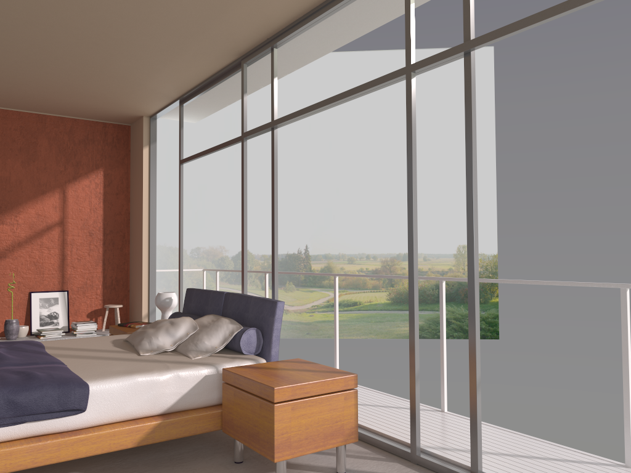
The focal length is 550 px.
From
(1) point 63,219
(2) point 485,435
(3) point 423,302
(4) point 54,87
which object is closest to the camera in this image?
(2) point 485,435

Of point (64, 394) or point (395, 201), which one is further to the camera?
point (395, 201)

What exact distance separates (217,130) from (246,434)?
22.7 metres

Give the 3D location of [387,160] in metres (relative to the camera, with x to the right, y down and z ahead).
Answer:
(3.15, -3.34, 23.97)

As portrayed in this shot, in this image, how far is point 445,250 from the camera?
930 inches

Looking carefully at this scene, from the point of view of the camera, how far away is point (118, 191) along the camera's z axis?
25.2 ft

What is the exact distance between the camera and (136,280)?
7484 millimetres

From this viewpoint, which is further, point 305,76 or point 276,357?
point 305,76

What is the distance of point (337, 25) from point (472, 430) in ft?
10.7

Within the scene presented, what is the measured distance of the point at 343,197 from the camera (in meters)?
24.1

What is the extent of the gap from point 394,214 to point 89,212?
1766 cm

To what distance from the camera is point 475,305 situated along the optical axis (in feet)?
9.75

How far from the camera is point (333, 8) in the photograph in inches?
159

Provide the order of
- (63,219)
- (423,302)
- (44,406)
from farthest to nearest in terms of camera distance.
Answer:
(423,302) > (63,219) > (44,406)

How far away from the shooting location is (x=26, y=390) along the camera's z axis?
2812 mm

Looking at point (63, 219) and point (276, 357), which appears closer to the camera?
point (276, 357)

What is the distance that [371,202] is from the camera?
2397 centimetres

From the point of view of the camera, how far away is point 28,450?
2.77m

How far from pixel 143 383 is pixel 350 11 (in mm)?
3104

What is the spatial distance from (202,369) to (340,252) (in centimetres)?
2068

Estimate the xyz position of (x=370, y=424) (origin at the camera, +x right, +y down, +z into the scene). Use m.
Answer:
(0.39, 1.31, 3.82)

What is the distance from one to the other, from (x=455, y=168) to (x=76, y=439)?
73.7 feet

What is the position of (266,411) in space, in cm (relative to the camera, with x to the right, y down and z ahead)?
(-26, 93, 291)
